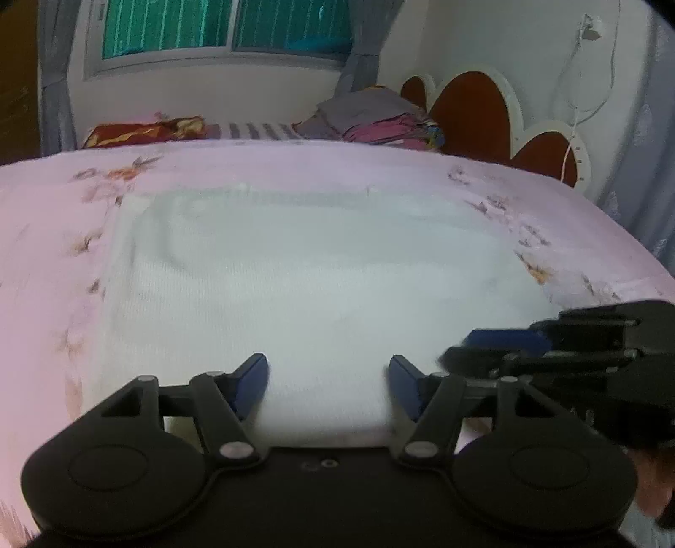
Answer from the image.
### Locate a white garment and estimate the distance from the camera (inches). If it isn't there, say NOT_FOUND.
<320, 278>, 9.1 inches

